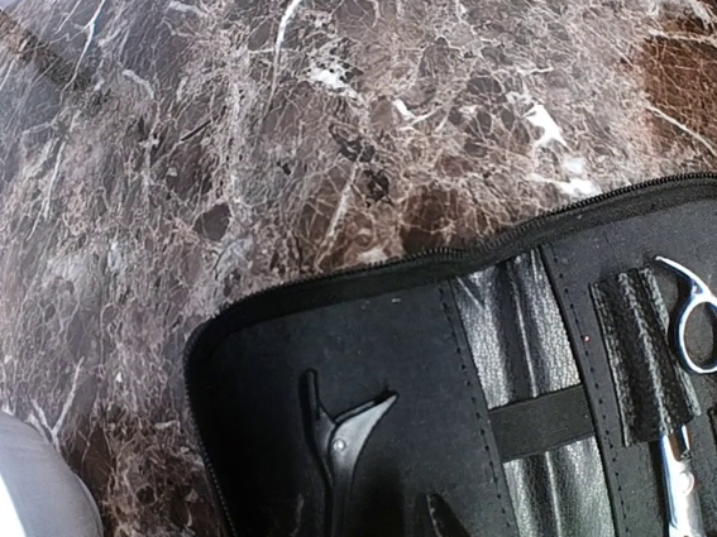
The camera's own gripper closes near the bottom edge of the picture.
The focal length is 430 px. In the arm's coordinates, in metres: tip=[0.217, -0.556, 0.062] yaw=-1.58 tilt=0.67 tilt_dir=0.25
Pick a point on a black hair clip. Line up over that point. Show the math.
Black hair clip: pixel (331, 454)
Spot straight below the gripper: (388, 482)
Offset right in the image ≈ -0.018 m
Offset up in the image ≈ 0.009 m
Image right, in the arm's axes = (cos(yaw), sin(yaw)) = (cos(-1.58), sin(-1.58)) = (-0.009, -1.000)
Image up, in the arm's axes = (-sin(yaw), cos(yaw)) = (1.000, -0.009)
Move = offset right × image right + offset up × image up = -0.018 × (-0.009, -1.000) + 0.009 × (1.000, -0.009) = (0.009, 0.018) m
Goal = tip + move = (0.217, -0.556) + (0.009, 0.018) = (0.226, -0.538) m
Length of the move = √(0.009² + 0.018²) = 0.02012 m
Lined up already (within 0.02 m)? 0.02012 ≥ 0.02, so no
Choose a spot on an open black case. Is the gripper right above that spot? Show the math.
Open black case: pixel (379, 346)
Spot straight below the gripper: (388, 482)
Offset right in the image ≈ -0.001 m
Offset up in the image ≈ 0.044 m
Image right, in the arm's axes = (cos(yaw), sin(yaw)) = (cos(-1.58), sin(-1.58)) = (-0.009, -1.000)
Image up, in the arm's axes = (-sin(yaw), cos(yaw)) = (1.000, -0.009)
Move = offset right × image right + offset up × image up = -0.001 × (-0.009, -1.000) + 0.044 × (1.000, -0.009) = (0.044, 0.001) m
Goal = tip + move = (0.217, -0.556) + (0.044, 0.001) = (0.261, -0.555) m
Length of the move = √(0.044² + 0.001²) = 0.044 m
Lined up (within 0.02 m)? 0.044 ≥ 0.02, so no
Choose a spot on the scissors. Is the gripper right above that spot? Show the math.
Scissors: pixel (702, 346)
Spot straight below the gripper: (388, 482)
Offset right in the image ≈ 0.106 m
Offset up in the image ≈ 0.035 m
Image right, in the arm's axes = (cos(yaw), sin(yaw)) = (cos(-1.58), sin(-1.58)) = (-0.009, -1.000)
Image up, in the arm's axes = (-sin(yaw), cos(yaw)) = (1.000, -0.009)
Move = offset right × image right + offset up × image up = 0.106 × (-0.009, -1.000) + 0.035 × (1.000, -0.009) = (0.034, -0.106) m
Goal = tip + move = (0.217, -0.556) + (0.034, -0.106) = (0.251, -0.662) m
Length of the move = √(0.034² + (-0.106)²) = 0.111 m
Lined up (within 0.02 m)? 0.111 ≥ 0.02, so no
